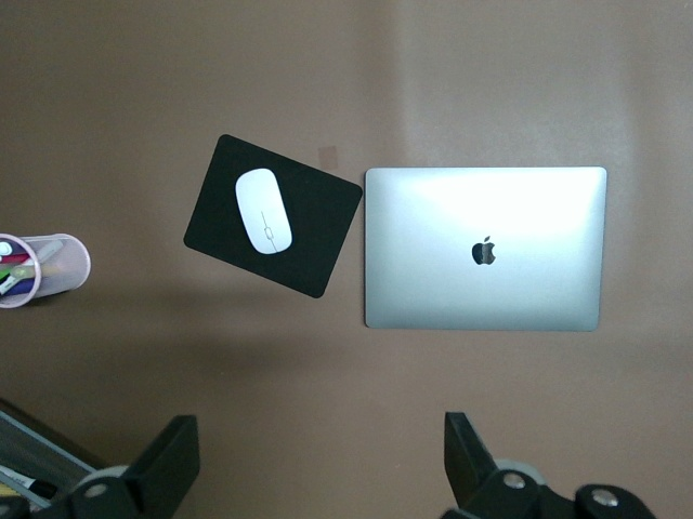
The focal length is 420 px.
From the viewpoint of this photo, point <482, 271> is 54.6 cm away.
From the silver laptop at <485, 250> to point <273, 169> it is 29.8 cm.
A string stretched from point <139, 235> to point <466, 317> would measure 46.2 cm.
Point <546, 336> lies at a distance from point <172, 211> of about 53.3 cm.
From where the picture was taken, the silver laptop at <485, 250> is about 54.2 cm away.
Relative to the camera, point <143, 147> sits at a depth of 56.9 cm.
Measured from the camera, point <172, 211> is 57.6 cm away.
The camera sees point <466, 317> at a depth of 55.3 cm.
